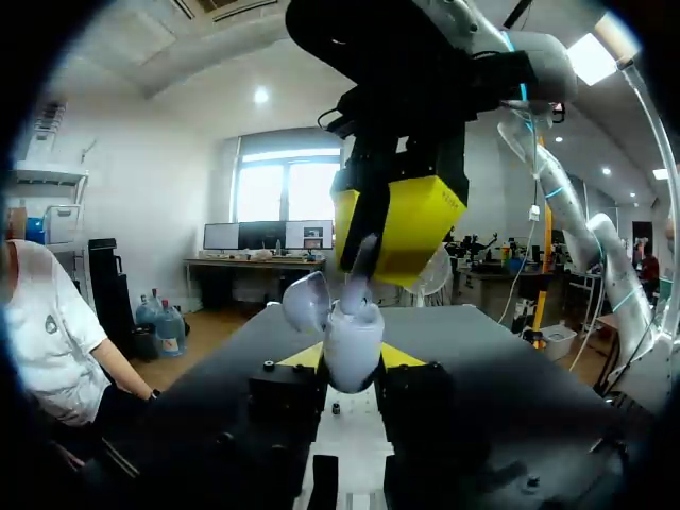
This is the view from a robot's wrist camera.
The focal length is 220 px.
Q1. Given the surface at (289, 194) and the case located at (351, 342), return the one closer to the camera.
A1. case located at (351, 342)

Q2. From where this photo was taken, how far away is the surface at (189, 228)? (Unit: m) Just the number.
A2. 2.330

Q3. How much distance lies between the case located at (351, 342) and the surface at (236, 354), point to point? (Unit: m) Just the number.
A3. 0.378

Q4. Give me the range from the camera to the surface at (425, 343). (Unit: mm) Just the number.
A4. 433

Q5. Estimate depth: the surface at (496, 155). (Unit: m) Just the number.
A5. 2.533

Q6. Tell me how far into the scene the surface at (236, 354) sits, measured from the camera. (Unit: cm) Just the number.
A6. 36.1

